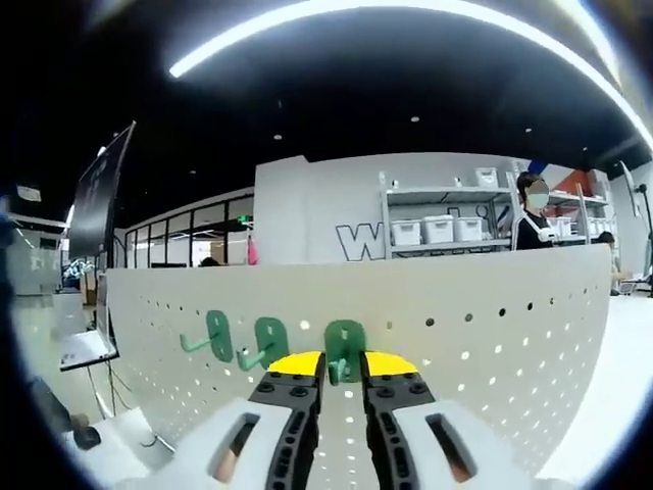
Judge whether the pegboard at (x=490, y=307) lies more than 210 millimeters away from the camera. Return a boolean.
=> false
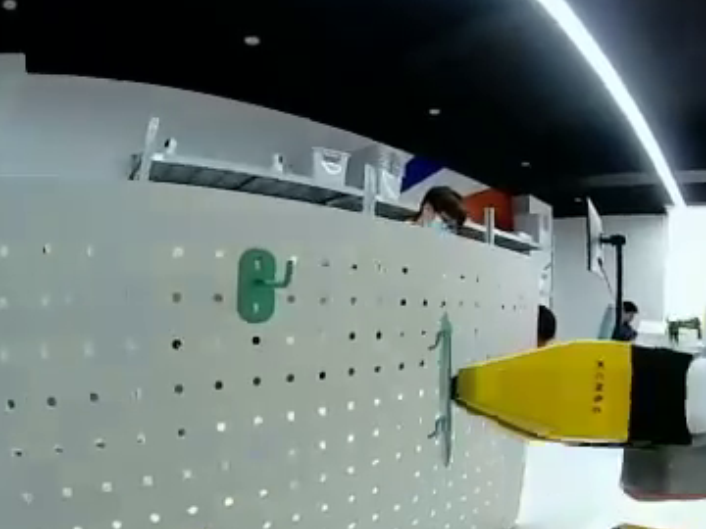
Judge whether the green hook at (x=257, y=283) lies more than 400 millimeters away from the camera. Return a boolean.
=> false
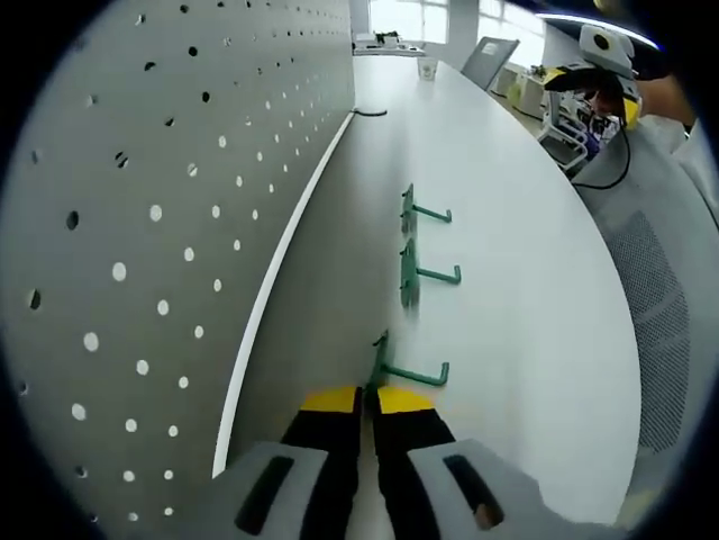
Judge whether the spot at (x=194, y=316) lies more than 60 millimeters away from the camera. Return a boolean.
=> true
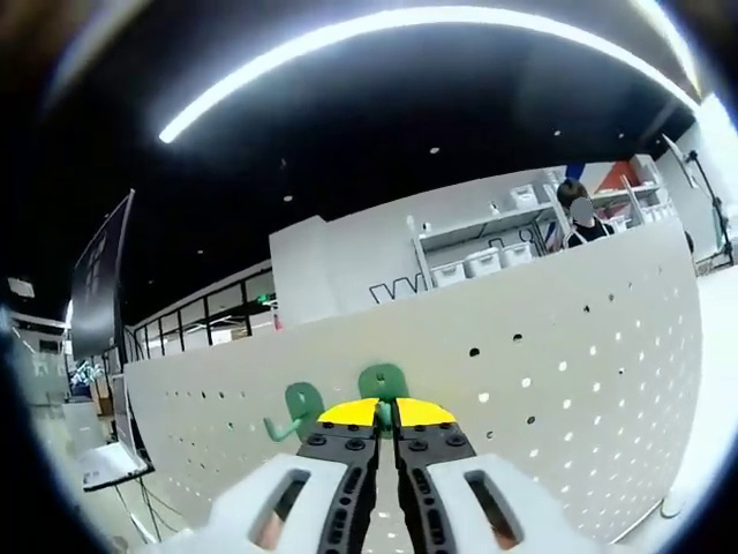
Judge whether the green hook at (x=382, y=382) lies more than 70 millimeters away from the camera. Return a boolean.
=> true
